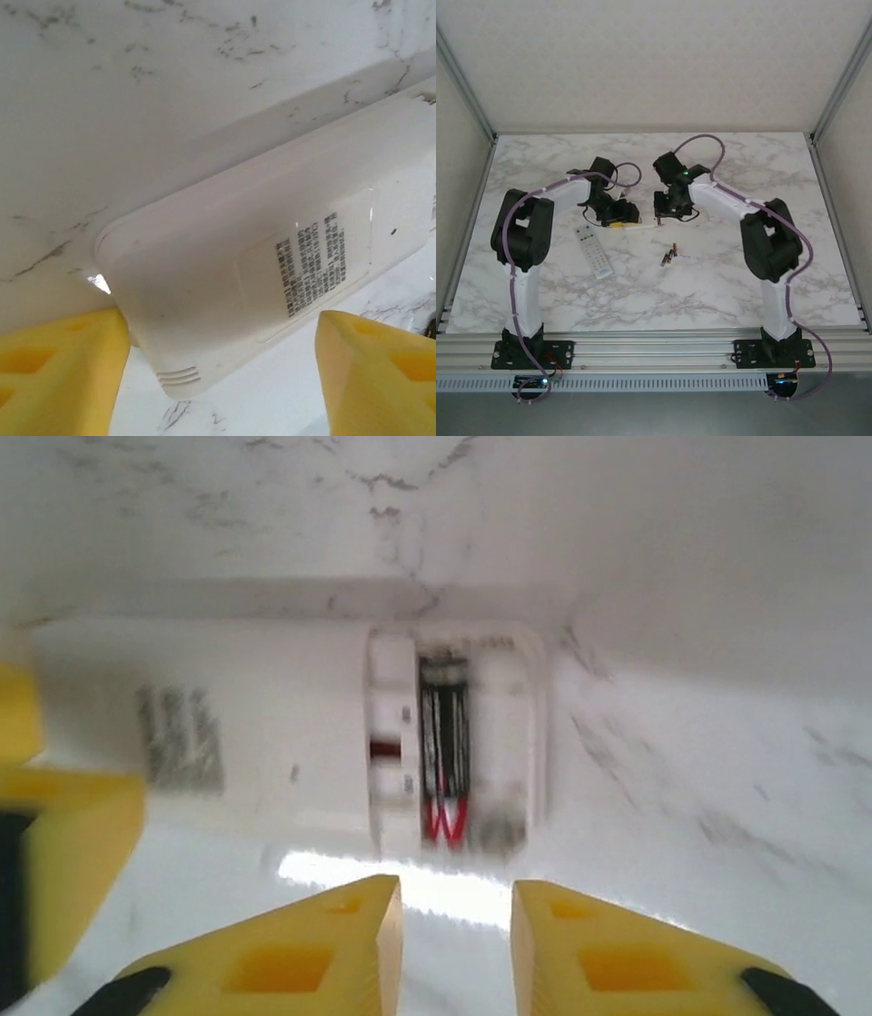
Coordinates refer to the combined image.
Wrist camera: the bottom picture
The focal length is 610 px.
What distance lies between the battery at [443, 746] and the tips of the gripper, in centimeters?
4.2 cm.

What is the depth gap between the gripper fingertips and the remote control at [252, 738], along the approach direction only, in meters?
0.048 m.

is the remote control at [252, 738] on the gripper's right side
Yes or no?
No.

